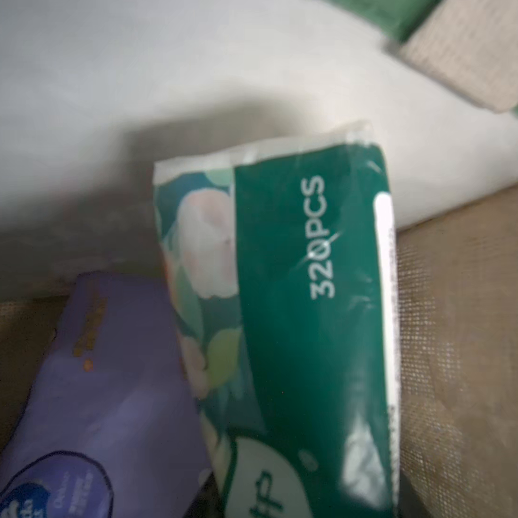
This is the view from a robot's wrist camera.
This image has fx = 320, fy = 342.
distance from fingertips to the dark green tissue pack near <292, 313> ... 5.7 centimetres
